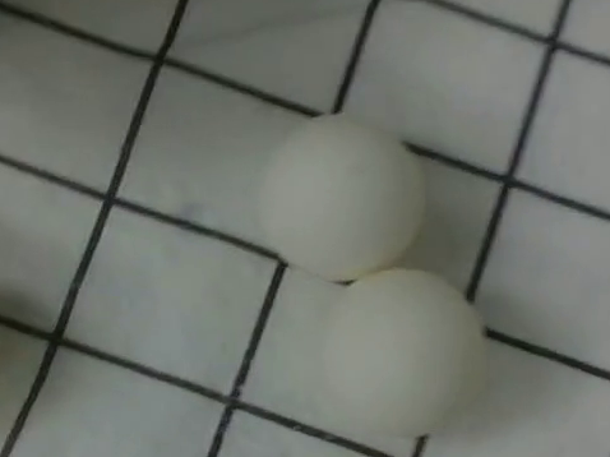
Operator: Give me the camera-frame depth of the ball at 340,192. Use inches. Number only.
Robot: 11.5
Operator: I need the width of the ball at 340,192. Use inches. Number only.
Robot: 1.7
